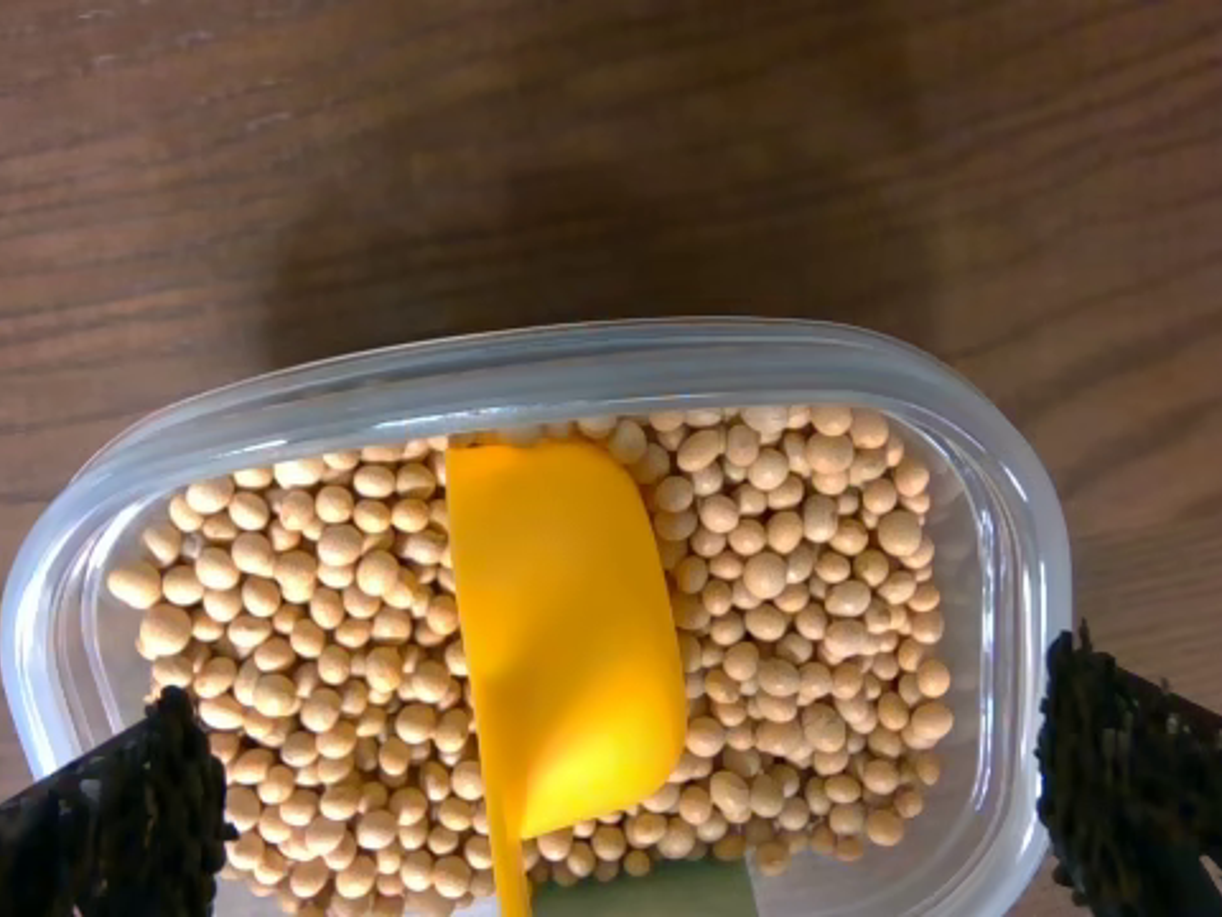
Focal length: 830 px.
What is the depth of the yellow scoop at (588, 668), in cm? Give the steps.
Real span ≈ 3.3 cm
Edges: (472, 684), (679, 656)
Span in the image = sqrt((679 - 472)^2 + (684 - 656)^2) = 209 px
Distance = focal length * real span / span in the image = 830 * 3.3 / 209 = 13.1 cm
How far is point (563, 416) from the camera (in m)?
0.117
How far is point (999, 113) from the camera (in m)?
0.171
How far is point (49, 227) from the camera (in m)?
0.172
